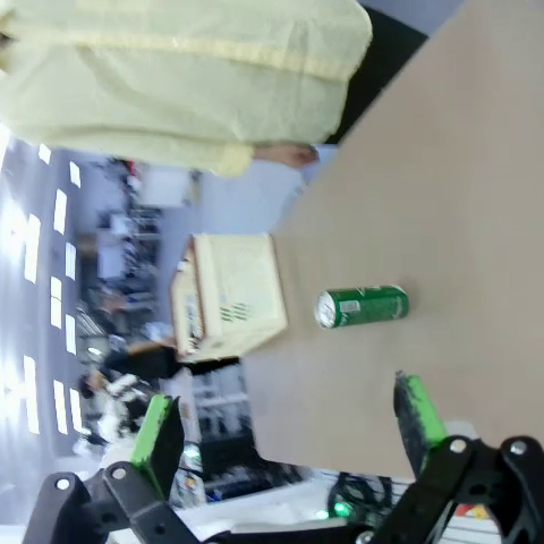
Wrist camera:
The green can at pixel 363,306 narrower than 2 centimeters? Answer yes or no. No.
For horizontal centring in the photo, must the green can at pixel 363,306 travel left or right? left
